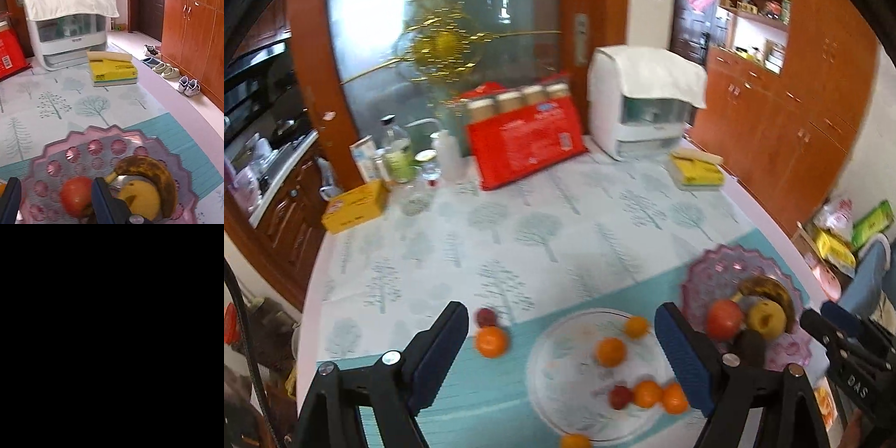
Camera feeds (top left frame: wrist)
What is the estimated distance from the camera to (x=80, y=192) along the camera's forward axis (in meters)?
0.26

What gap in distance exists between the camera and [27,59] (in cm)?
70.4

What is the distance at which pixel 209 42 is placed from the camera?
5.349 ft

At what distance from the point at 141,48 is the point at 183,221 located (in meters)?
2.68

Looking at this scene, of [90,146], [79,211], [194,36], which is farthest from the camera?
[194,36]

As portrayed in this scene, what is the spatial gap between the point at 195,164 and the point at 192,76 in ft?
5.98

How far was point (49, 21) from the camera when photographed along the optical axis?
0.52 metres

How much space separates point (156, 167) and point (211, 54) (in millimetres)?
1768

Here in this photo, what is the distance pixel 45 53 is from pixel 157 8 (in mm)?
2724

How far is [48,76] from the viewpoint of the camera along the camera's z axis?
23.81 inches

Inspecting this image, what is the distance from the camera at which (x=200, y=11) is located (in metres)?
1.57

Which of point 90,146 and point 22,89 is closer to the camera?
point 90,146

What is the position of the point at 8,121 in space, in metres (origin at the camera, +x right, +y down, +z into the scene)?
(-0.259, 0.021, 0.440)

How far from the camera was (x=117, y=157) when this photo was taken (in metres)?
0.35

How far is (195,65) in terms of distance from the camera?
191.1cm

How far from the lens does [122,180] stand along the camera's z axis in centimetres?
34.1

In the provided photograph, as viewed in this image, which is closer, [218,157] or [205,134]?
[218,157]

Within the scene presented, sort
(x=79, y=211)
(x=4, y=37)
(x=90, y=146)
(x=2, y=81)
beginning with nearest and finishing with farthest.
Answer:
(x=79, y=211) → (x=90, y=146) → (x=4, y=37) → (x=2, y=81)

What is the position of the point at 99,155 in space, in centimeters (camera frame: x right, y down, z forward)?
(-2.1, 7.9, 34.9)

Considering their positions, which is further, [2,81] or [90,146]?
[2,81]

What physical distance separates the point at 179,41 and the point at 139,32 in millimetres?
1424

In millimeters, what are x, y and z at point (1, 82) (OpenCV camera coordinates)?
(-366, -109, 578)

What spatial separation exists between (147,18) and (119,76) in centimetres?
290.6
